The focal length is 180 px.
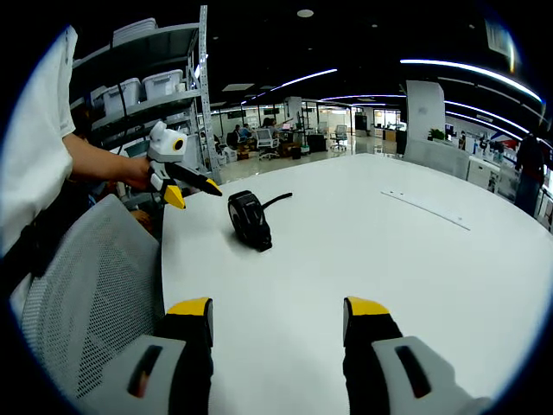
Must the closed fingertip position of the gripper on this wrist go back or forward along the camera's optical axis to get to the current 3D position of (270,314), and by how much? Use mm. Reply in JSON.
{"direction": "forward", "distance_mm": 69}

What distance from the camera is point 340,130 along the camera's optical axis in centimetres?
517.1

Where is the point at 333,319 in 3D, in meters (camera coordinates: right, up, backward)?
(0.062, -0.122, -0.178)

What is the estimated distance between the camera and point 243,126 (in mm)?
5359

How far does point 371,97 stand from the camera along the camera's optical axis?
14.893 feet

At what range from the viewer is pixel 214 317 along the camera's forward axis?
0.190 meters

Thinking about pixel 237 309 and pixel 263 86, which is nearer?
pixel 237 309

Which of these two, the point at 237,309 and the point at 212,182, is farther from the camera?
the point at 212,182

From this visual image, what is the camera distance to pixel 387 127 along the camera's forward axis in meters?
4.668

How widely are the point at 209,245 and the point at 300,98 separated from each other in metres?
6.320

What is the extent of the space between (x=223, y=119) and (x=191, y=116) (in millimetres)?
4536

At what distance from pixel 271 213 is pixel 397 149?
5373 millimetres

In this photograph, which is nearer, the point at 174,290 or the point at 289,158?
the point at 174,290

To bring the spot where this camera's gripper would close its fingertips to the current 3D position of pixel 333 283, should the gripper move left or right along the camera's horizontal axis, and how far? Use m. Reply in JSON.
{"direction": "right", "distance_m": 0.069}

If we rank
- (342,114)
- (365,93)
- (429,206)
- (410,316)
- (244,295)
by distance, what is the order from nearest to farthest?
(410,316) < (244,295) < (429,206) < (365,93) < (342,114)

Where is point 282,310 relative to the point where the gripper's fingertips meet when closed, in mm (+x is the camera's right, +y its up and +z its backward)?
(0, -55, -72)

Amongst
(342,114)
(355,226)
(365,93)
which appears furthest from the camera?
(342,114)

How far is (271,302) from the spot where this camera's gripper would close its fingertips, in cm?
10.0

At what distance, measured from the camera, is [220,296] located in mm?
223

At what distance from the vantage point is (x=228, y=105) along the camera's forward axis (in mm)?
5090

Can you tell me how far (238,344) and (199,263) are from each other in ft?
0.558

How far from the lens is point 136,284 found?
20.8 cm

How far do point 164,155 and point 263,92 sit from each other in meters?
6.169

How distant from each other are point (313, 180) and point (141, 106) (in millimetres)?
1011

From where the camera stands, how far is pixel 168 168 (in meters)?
0.333

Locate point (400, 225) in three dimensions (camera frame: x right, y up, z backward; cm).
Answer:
(25.4, -2.5, -32.3)

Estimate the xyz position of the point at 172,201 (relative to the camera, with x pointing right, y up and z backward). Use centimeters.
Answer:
(-18.3, 2.1, -27.3)
